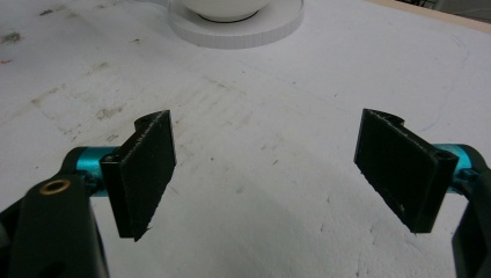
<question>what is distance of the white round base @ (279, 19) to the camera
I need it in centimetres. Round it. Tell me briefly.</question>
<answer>Approximately 28 centimetres.</answer>
